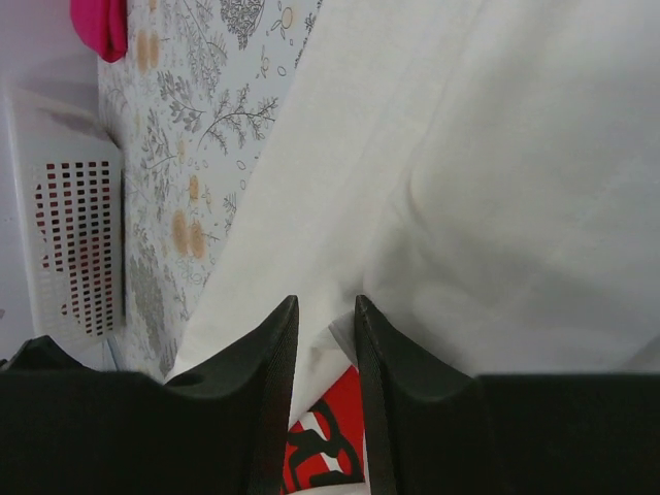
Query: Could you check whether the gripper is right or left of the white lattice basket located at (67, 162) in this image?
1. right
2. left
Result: 1
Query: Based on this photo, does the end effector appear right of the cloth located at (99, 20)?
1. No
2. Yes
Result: 2
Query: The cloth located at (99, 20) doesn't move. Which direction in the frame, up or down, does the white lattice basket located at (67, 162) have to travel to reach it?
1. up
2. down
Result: 1
